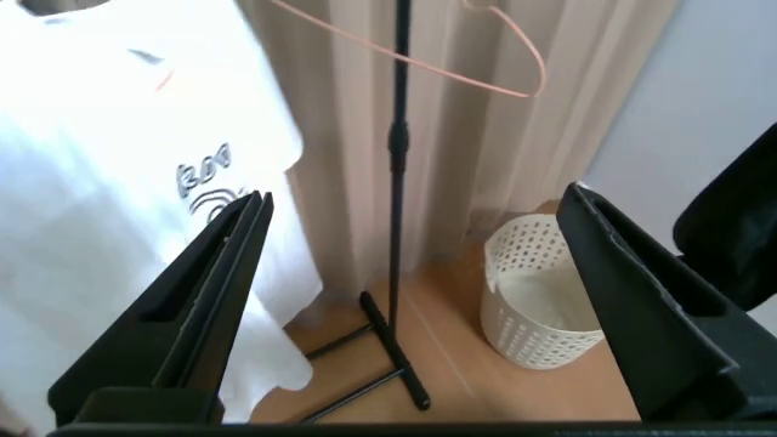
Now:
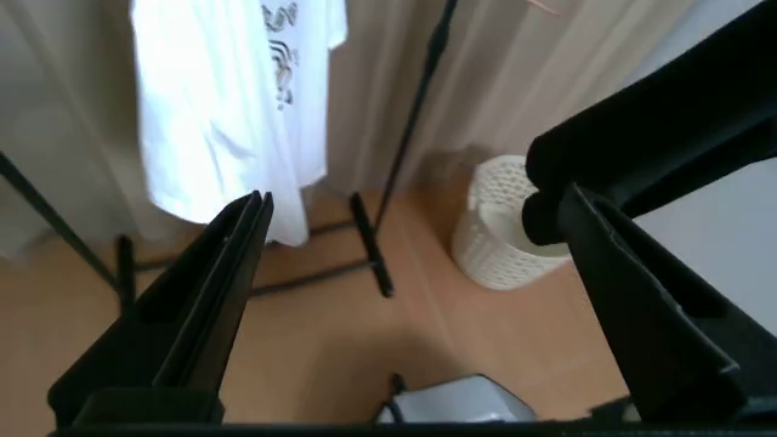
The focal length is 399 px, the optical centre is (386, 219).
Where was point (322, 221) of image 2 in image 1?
[336, 334]
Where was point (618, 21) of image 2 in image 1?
[594, 54]
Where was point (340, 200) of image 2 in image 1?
[350, 304]
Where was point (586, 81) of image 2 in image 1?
[579, 118]
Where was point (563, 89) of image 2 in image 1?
[557, 132]
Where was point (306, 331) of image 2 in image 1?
out of view
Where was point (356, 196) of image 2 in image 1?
[364, 295]
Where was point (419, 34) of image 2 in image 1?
[385, 124]
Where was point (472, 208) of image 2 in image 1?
[494, 289]
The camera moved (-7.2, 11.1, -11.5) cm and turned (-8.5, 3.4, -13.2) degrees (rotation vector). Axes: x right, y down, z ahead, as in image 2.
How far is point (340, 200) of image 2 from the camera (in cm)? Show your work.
In image 1: (350, 304)
Lens distortion: small
Corrected for the turn = (350, 304) rotated by (8.5, -3.4, 13.2) degrees = (315, 232)
Disparity in y = 232 - 200 = 32 px
Pixels from centre = 232 - 219 = 13 px
Depth = (focal length * move down - pixels from centre * move ahead) / disparity = (399 * 11.1 - 13 * (-11.5)) / 32 = (4428.9 - (-149.5)) / 32 = 4578.4 / 32 = 143.1 cm
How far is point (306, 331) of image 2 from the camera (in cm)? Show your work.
In image 1: out of view, so can't triangulate
Estimated depth ≈ 119.5 cm
